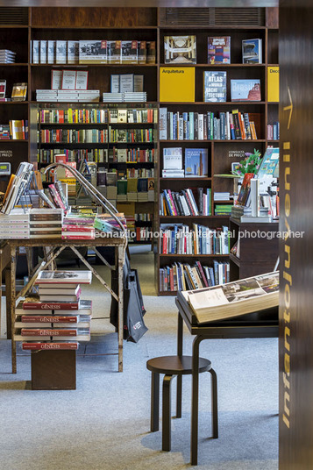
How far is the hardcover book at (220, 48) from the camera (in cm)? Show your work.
Endpoints: (219, 36), (219, 64)
Physical size ≈ 30.6 cm
Size in pixels = 64 − 36 = 28 px
Focal length ≈ 630 px
Distance from the camera = focal length × physical size ÷ size in pixels = 630 × 30.6 ÷ 28 = 688.5 cm
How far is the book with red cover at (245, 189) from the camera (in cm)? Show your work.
Endpoints: (250, 172), (240, 205)
Physical size ≈ 26.8 cm
Size in pixels = √((250 − 240)² + (205 − 172)²) = 34 px
Distance from the camera = focal length × physical size ÷ size in pixels = 630 × 26.8 ÷ 34 = 496.6 cm
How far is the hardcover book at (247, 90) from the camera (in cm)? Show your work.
Endpoints: (230, 90), (260, 90)
Physical size ≈ 33.2 cm
Size in pixels = 260 − 230 = 30 px
Distance from the camera = focal length × physical size ÷ size in pixels = 630 × 33.2 ÷ 30 = 697.2 cm
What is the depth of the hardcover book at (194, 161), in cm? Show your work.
Endpoints: (196, 148), (196, 177)
Physical size ≈ 32.2 cm
Size in pixels = 177 − 148 = 29 px
Distance from the camera = focal length × physical size ÷ size in pixels = 630 × 32.2 ÷ 29 = 699.5 cm
